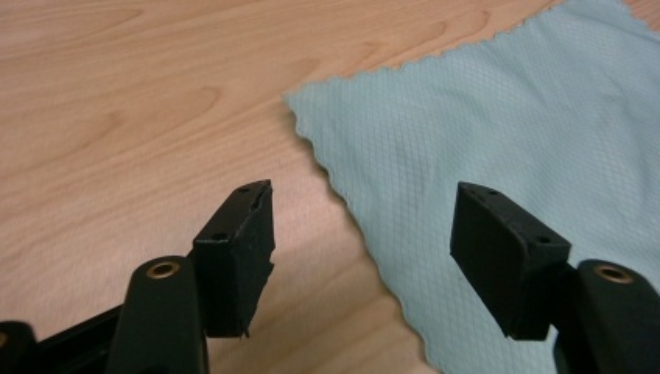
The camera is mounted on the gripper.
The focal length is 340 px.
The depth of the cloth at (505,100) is 170 millimeters.
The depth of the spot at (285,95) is 153 millimeters.
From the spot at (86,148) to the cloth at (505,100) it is 190 millimeters.
